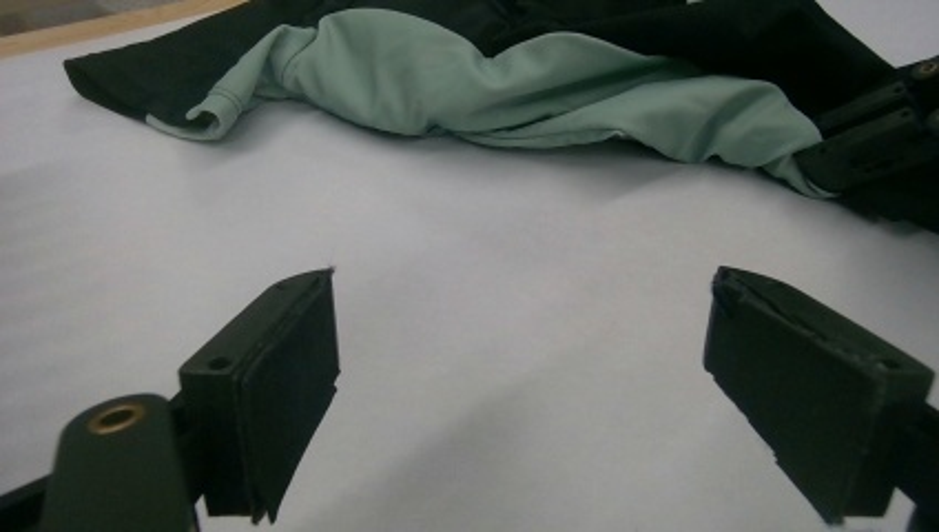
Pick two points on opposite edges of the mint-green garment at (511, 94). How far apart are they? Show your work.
Physical size ≈ 27.1 cm
Edges: (231, 69), (809, 121)
Size in the image = sqrt((809 - 231)^2 + (121 - 69)^2) = 580 px
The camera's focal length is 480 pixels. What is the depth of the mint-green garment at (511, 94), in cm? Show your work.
Distance from the camera = focal length * physical size / size in the image = 480 * 27.1 / 580 = 22.4 cm
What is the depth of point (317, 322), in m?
0.087
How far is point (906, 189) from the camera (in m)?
0.193
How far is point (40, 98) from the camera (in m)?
0.263
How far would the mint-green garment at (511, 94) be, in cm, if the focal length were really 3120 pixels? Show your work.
Distance from the camera = focal length * physical size / size in the image = 3120 * 27.1 / 580 = 145.8 cm
